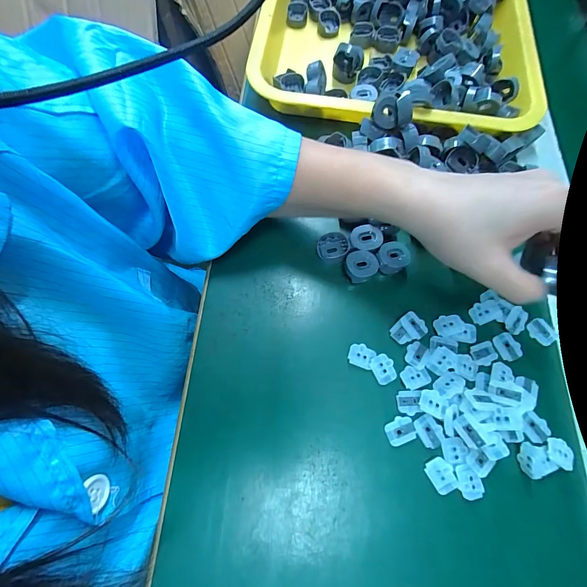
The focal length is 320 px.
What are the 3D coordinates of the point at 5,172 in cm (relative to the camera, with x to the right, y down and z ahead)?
(-13.3, -5.6, 14.9)

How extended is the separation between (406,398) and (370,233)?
0.461ft

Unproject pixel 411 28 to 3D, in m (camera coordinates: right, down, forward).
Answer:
(0.139, -0.311, 0.378)

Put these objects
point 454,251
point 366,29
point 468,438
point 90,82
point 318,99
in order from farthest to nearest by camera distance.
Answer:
point 366,29 > point 318,99 > point 468,438 > point 454,251 > point 90,82

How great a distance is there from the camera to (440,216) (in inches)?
7.68

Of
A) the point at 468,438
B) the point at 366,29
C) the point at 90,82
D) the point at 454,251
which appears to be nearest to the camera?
the point at 90,82

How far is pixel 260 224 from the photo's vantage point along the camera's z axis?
11.95 inches

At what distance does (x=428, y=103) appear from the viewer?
309mm

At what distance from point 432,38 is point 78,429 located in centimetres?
49.5

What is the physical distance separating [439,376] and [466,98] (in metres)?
0.277

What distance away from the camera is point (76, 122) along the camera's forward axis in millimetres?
180

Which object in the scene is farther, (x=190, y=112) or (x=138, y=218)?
(x=138, y=218)

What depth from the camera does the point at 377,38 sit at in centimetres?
38.1

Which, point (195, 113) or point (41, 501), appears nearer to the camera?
point (41, 501)

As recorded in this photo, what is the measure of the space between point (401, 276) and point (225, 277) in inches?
6.13

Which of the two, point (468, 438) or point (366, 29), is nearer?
point (468, 438)

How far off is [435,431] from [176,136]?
282 millimetres

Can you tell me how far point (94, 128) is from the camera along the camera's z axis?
190mm

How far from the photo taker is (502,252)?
0.191 meters

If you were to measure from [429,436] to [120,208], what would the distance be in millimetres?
275

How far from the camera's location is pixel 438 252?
21.0 centimetres

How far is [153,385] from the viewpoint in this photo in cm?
24.8

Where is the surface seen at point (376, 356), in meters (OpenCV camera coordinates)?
(0.066, 0.050, 0.255)
